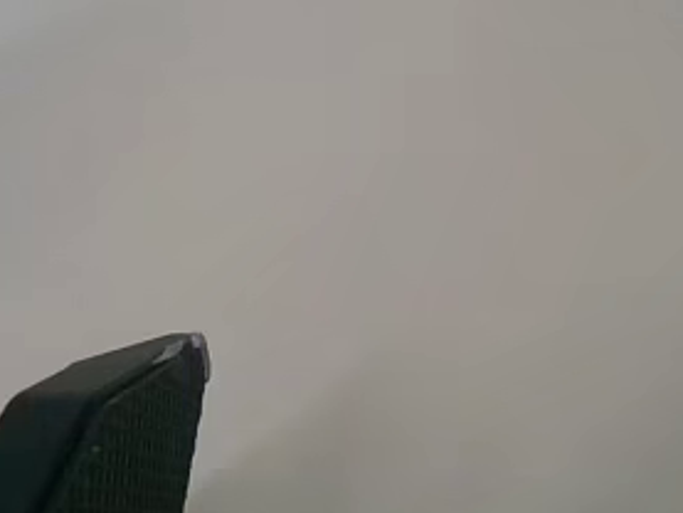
Along the camera's viewing axis, the spot at (16, 477) is 3 inches out.
From the look of it, the spot at (80, 484) is 3 inches from the camera.
The camera is separated from the spot at (92, 437) by 3 inches.
The range from the camera to the spot at (82, 373) is 3 inches.
Relative to the camera, the spot at (94, 425) sits at a depth of 3 inches.
The spot at (131, 455) lies at roughly 3 inches from the camera.
